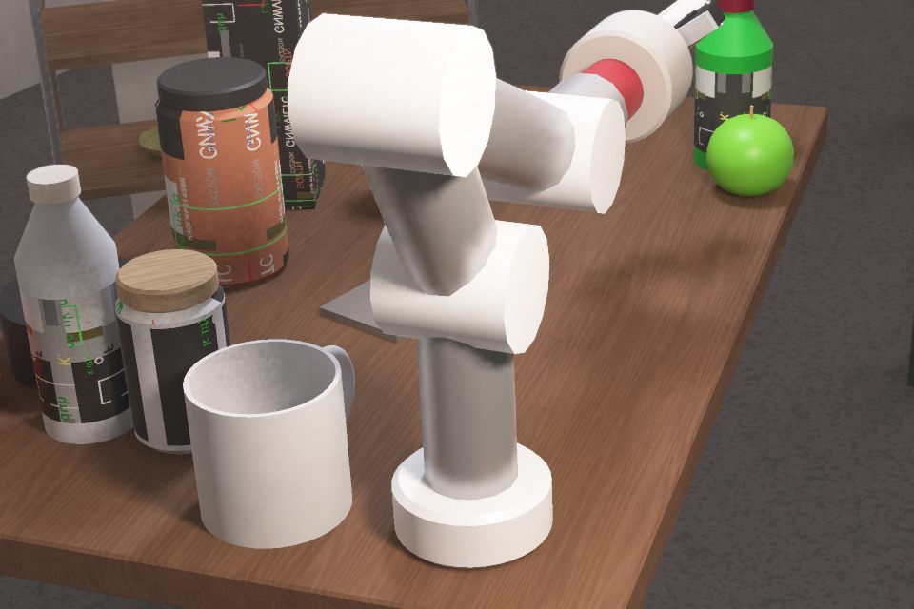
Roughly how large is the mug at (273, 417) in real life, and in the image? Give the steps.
Real size ≈ 12.2 cm
Edge pixels: (263, 340), (291, 545)
Size in pixels = √((291 − 263)² + (545 − 340)²) = 207 px
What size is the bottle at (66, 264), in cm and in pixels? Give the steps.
Real size ≈ 17.5 cm
Edge pixels: (50, 166), (96, 442)
Size in pixels = √((96 − 50)² + (442 − 166)²) = 280 px
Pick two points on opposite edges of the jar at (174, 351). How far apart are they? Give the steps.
Real size ≈ 6.3 cm
Edge pixels: (124, 359), (230, 344)
Size in pixels = √((230 − 124)² + (359 − 344)²) = 107 px
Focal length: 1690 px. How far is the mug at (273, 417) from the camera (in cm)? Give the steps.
Distance = focal length × real size ÷ size in pixels = 1690 × 12.2 ÷ 207 = 99.6 cm
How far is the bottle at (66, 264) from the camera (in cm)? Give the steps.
Distance = focal length × real size ÷ size in pixels = 1690 × 17.5 ÷ 280 = 105.6 cm
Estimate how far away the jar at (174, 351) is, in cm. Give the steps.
Distance = focal length × real size ÷ size in pixels = 1690 × 6.3 ÷ 107 = 99.5 cm
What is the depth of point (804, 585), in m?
2.420
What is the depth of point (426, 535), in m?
0.912
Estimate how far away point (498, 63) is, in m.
4.521
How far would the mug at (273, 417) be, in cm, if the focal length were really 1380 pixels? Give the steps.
Distance = focal length × real size ÷ size in pixels = 1380 × 12.2 ÷ 207 = 81.3 cm
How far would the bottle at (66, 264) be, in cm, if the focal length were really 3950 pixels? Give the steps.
Distance = focal length × real size ÷ size in pixels = 3950 × 17.5 ÷ 280 = 246.9 cm
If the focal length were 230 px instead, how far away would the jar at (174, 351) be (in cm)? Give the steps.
Distance = focal length × real size ÷ size in pixels = 230 × 6.3 ÷ 107 = 13.5 cm
